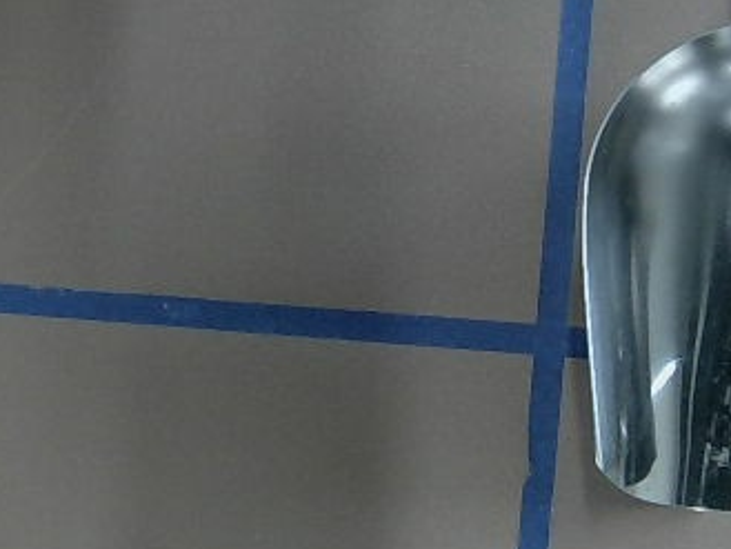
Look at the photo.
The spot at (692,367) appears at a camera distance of 30 centimeters.
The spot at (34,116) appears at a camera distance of 35 centimeters.
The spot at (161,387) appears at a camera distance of 34 centimeters.
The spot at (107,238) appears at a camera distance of 35 centimeters.
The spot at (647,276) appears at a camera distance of 30 centimeters.
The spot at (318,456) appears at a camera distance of 34 centimeters.
